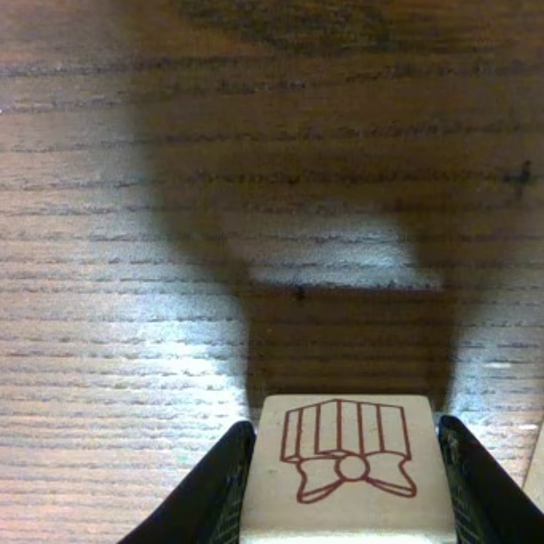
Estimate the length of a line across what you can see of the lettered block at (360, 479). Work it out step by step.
Actual size ≈ 3.0 cm
Opposite edges: (249, 479), (445, 479)
Size in pixels = 445 - 249 = 196 px
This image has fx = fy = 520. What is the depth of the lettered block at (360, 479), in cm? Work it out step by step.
Depth = focal length × actual size / size in pixels = 520 × 3.0 / 196 = 8.0 cm
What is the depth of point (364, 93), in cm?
6.9
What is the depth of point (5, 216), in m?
0.079
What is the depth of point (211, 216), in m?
0.078
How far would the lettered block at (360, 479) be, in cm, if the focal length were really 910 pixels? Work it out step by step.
Depth = focal length × actual size / size in pixels = 910 × 3.0 / 196 = 13.9 cm
